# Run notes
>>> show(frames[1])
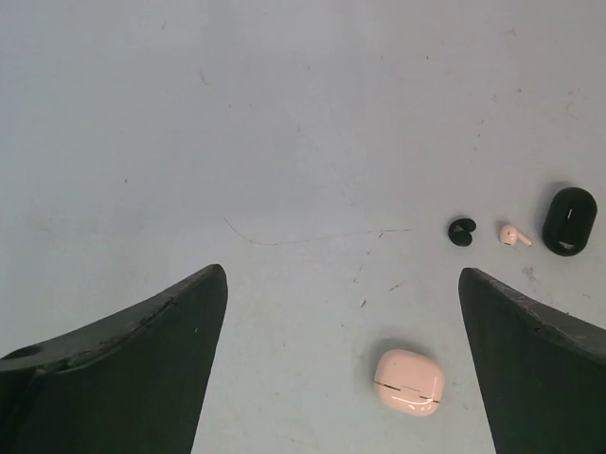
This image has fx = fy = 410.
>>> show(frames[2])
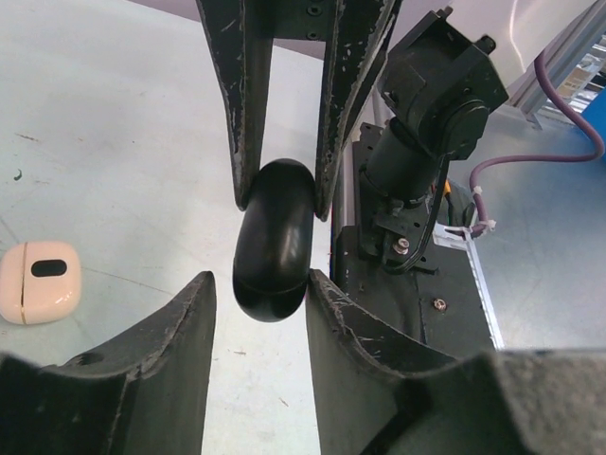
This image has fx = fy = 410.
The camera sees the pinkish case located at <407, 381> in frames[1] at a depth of 309 mm.
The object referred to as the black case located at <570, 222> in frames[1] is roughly 65 mm long.
